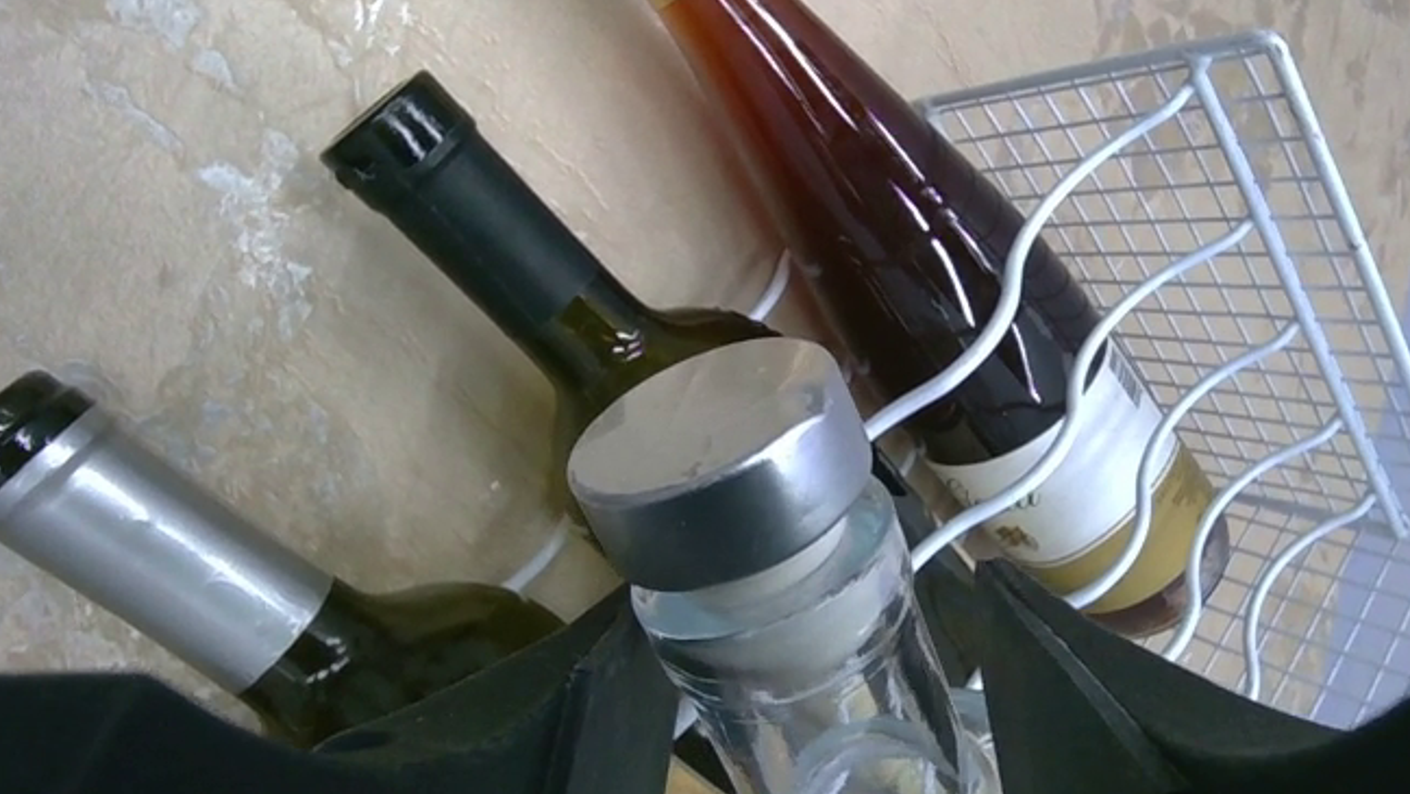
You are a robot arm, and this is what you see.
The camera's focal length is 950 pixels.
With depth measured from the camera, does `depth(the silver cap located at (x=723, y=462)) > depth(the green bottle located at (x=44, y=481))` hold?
no
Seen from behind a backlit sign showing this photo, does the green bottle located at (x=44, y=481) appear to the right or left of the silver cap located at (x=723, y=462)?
right
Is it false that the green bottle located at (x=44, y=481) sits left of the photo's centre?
no
